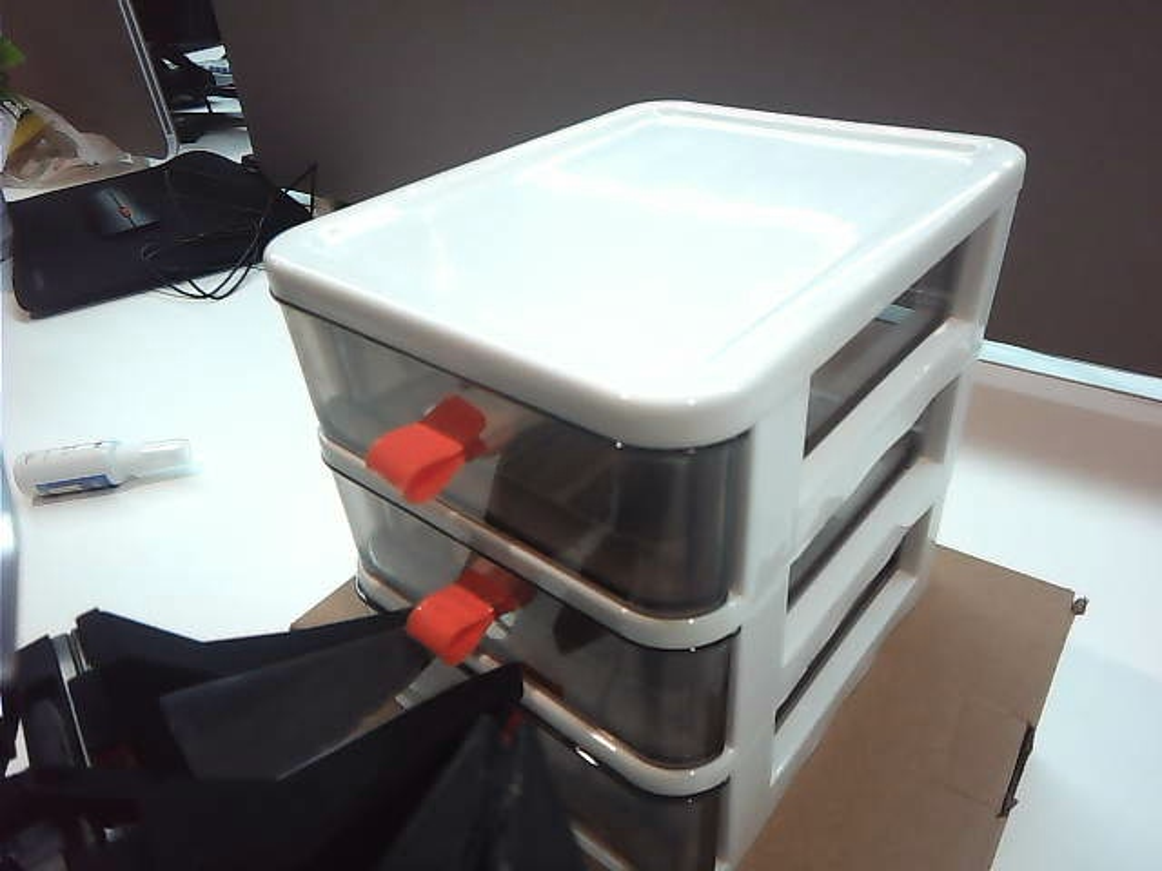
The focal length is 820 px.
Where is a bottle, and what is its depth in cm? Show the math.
Position in the image: (100, 465)
Edge pixels: (100, 441), (107, 493)
Size in pixels = √((107 - 100)² + (493 - 441)²) = 52 px
Real size ≈ 3.5 cm
Depth = focal length · real size / size in pixels = 820 · 3.5 / 52 = 55.2 cm
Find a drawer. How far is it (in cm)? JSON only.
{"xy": [654, 238], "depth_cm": 19.5}
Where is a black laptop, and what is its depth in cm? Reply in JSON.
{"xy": [147, 207], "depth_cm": 91.3}
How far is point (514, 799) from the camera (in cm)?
8.5
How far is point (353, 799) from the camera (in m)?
0.165
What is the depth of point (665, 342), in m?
0.153
